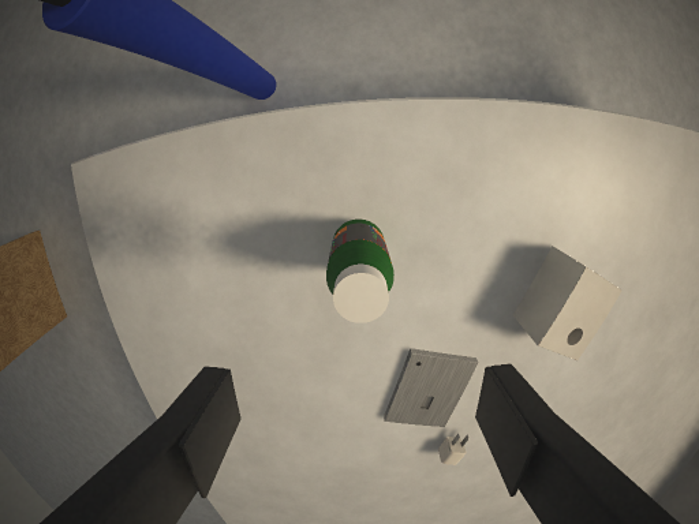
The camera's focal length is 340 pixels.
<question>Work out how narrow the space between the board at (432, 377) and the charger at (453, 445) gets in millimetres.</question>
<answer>20</answer>
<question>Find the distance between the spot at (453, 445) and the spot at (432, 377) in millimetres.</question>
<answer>110</answer>
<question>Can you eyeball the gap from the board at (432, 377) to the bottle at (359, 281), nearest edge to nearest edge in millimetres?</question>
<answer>92</answer>
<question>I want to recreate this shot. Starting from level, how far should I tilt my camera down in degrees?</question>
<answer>70</answer>
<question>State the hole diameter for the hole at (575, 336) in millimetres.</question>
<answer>18</answer>
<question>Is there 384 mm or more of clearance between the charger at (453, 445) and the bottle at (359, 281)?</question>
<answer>no</answer>
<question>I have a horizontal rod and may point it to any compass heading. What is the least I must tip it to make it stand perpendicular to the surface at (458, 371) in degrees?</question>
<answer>90</answer>
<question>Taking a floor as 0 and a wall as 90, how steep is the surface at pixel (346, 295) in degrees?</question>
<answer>0</answer>
